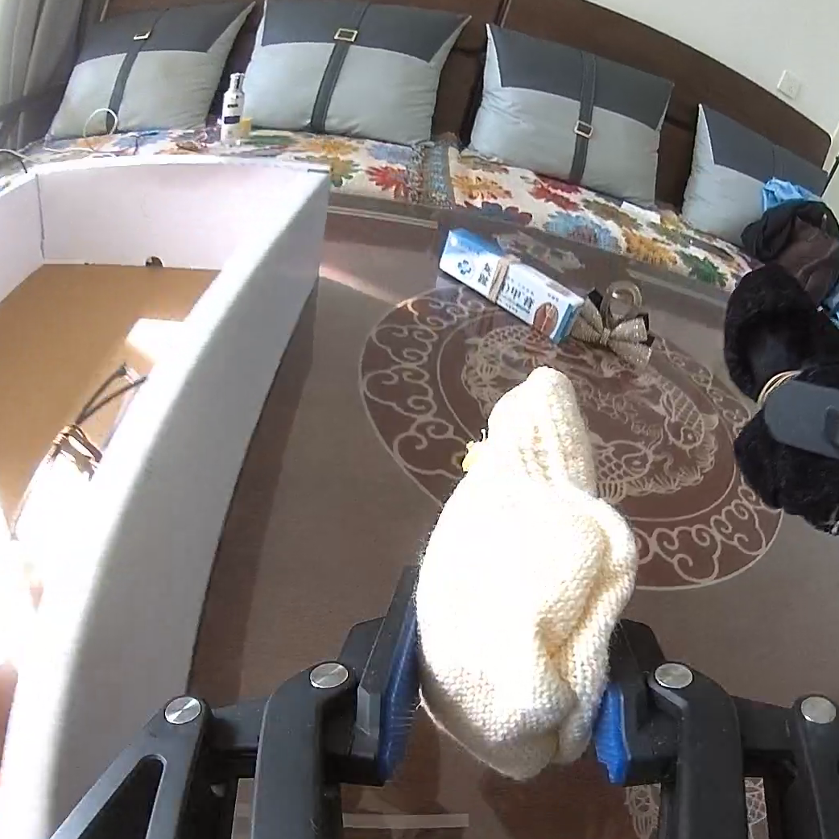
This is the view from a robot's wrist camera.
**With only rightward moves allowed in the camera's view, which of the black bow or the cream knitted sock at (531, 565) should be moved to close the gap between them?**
the cream knitted sock

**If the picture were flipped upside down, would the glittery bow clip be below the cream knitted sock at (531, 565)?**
yes

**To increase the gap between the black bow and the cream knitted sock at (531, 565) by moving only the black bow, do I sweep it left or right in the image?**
right

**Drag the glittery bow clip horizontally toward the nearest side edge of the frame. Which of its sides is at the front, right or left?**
right

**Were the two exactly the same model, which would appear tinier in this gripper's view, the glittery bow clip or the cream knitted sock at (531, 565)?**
the glittery bow clip

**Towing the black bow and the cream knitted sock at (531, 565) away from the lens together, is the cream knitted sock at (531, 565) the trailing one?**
yes

